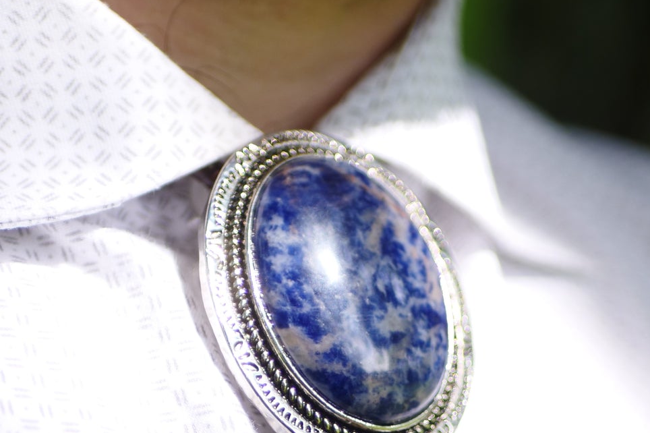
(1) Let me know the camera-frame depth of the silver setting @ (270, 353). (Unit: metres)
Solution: 0.187m
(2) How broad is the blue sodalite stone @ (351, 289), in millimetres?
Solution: 24mm
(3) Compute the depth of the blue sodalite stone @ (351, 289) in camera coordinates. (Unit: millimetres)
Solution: 192mm
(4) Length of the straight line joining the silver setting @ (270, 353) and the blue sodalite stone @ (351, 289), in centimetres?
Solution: 1.5cm
